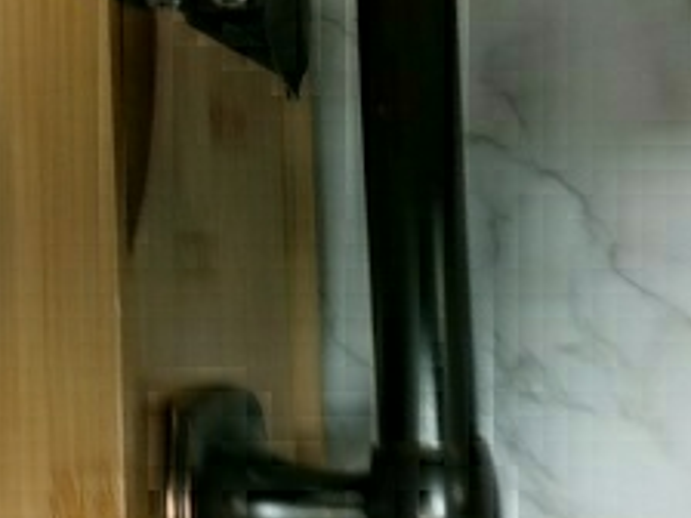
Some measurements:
- how far is the spot at 612,260 from the spot at 658,100 in real life
Use cm. Reply in plain English.
- 4.7 cm or so.
- Looking at this photo, is the spot at 168,282 or the spot at 612,260 farther from where the picture was taken? Reply in plain English.
- The spot at 612,260, by depth.
- Range to the spot at 587,235? Use cm. Reply in plain English.
- 27.3 cm from the camera.
- I want the one farther from the camera, the spot at 165,279 or the spot at 121,343. Reply in plain English.
- I'd go with the spot at 165,279.
- In this photo, does the spot at 658,100 lie less than 14 cm from the point the shot was taken from? Yes or no?
- No.
